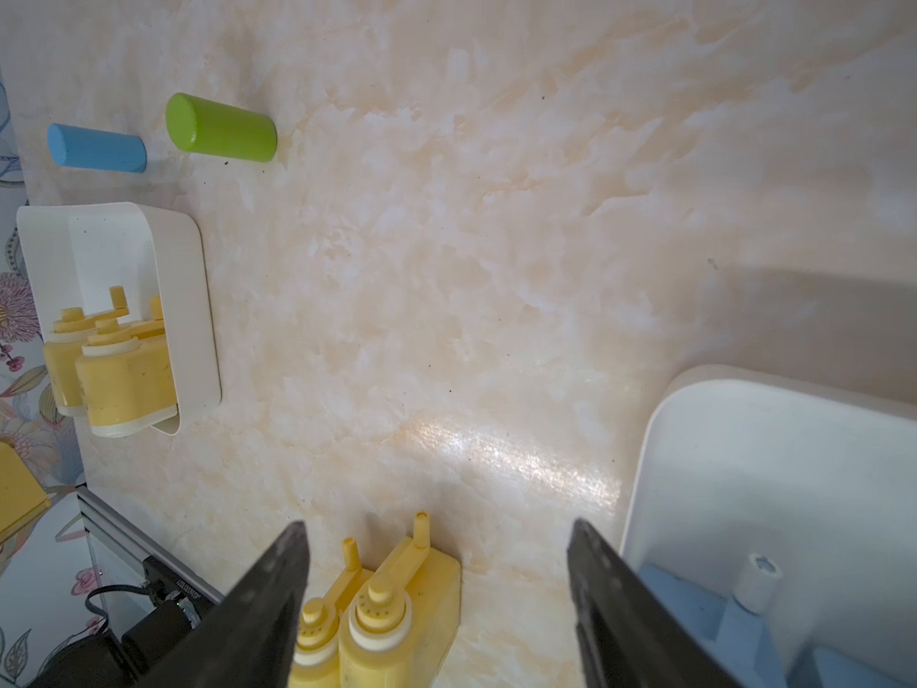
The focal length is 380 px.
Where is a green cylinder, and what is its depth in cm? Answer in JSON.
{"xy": [211, 127], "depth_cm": 22.8}
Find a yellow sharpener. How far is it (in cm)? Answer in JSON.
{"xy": [322, 614], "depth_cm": 24.6}
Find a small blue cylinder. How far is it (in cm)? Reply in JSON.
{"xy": [93, 149], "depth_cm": 31.2}
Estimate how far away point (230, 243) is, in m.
0.31
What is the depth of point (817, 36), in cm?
13.7
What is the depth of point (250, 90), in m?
0.27
